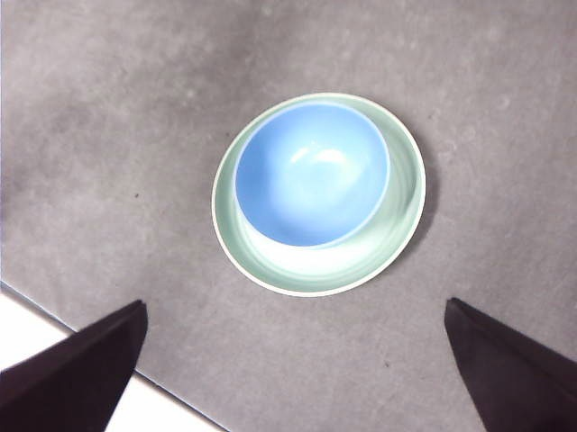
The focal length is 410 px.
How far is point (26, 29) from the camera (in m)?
0.609
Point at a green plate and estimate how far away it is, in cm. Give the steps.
Position in the image: (297, 271)
Edges: (212, 195), (425, 195)
Apparent size = 425 - 212 = 213 px
Actual size ≈ 19.9 cm
Depth = focal length × actual size / apparent size = 410 × 19.9 / 213 = 38.3 cm
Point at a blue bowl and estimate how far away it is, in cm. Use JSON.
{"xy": [313, 174], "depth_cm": 40.5}
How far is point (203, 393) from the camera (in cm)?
36.5
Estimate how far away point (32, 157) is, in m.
0.517
